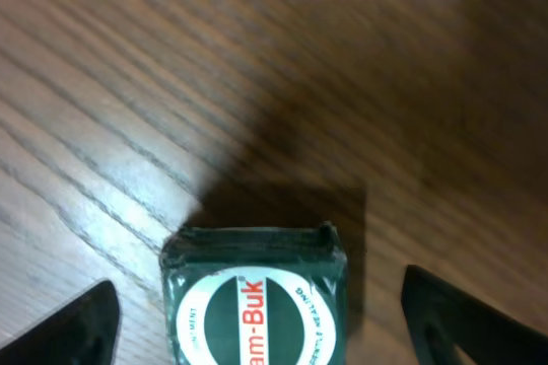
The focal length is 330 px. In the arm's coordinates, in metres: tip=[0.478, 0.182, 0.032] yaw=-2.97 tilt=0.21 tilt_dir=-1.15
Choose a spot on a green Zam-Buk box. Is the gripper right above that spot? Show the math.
Green Zam-Buk box: at (255, 279)
Where the gripper would land: (252, 279)
Offset right in the image: about 0.001 m
Offset up in the image: about 0.000 m
Image right, in the arm's axes = (cos(yaw), sin(yaw)) = (cos(-2.97), sin(-2.97)) = (-0.985, -0.171)
Image up, in the arm's axes = (-sin(yaw), cos(yaw)) = (0.171, -0.985)
Move = offset right * image right + offset up * image up = 0.001 * (-0.985, -0.171) + 0.000 * (0.171, -0.985) = (-0.001, 0.000) m
Target = tip + move = (0.478, 0.182) + (-0.001, 0.000) = (0.477, 0.182) m
Length of the move = sqrt((-0.001)^2 + 0.000^2) = 0.001 m
Lined up (within 0.02 m)? 0.001 < 0.02, so yes
